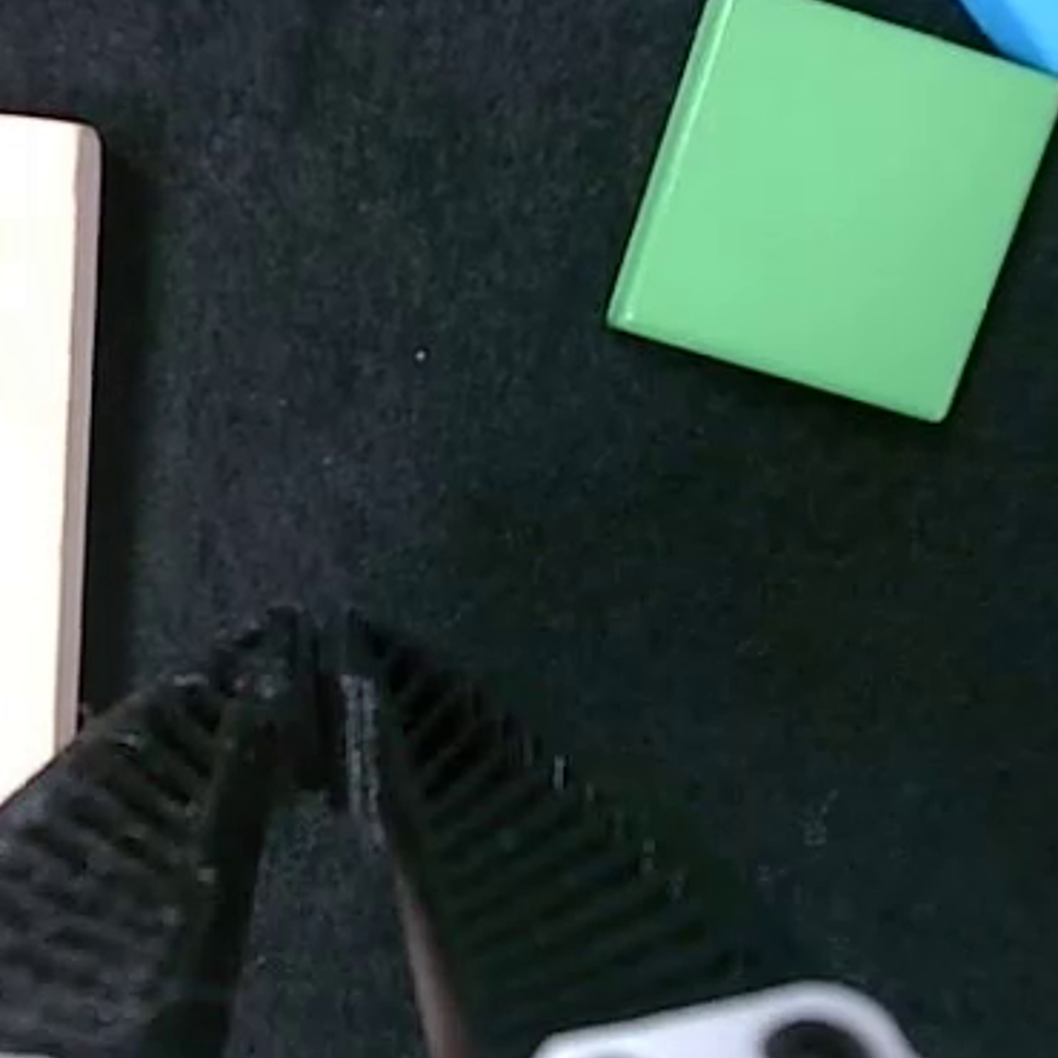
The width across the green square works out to 35 mm.
